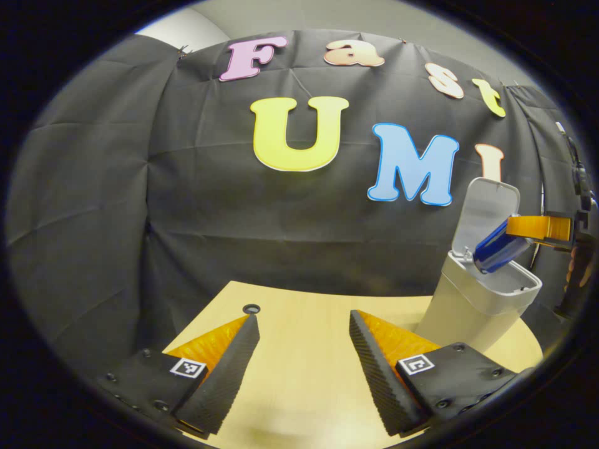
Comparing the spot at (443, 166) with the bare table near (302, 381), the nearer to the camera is the bare table near (302, 381).
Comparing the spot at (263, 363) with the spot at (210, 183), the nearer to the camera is the spot at (263, 363).
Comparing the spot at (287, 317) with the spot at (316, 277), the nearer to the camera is the spot at (287, 317).
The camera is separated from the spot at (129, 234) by 65.0 cm.
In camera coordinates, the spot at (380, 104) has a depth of 57.1 cm.
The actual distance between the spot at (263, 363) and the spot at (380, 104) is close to 98.5 cm.
